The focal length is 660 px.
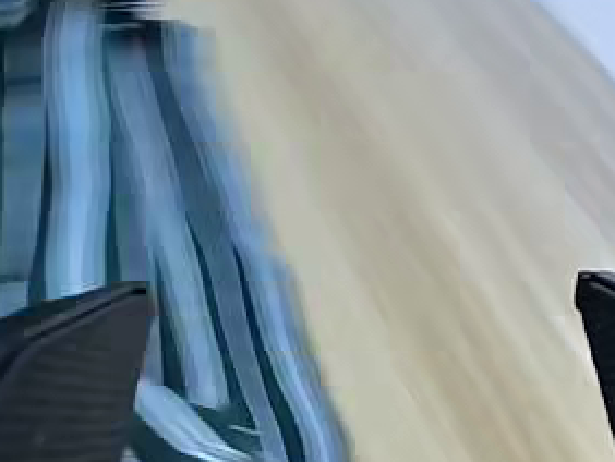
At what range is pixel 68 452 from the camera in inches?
3.19

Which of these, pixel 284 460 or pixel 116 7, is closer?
pixel 284 460

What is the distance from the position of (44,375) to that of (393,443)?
186 millimetres

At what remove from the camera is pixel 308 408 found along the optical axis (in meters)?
0.234

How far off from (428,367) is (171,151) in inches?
5.44

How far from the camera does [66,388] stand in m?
0.081

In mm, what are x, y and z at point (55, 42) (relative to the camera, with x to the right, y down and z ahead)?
(-97, -73, 269)

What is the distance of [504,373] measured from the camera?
0.982 feet

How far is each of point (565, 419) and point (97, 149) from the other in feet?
0.766

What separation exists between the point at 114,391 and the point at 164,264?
14.9cm

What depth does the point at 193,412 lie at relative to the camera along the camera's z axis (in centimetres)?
20.9

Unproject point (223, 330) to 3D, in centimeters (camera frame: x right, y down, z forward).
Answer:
(-2.9, 3.4, 23.6)

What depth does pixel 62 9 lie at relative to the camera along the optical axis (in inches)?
11.02

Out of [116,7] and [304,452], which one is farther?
[116,7]

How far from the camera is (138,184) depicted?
0.836 ft

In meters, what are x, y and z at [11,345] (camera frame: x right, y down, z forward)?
(-0.030, 0.012, 0.074)

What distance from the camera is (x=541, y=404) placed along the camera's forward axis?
0.297 m

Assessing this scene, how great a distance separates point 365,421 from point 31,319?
0.180 meters

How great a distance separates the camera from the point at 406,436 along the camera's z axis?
0.247 m

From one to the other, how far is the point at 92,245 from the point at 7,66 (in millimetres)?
79
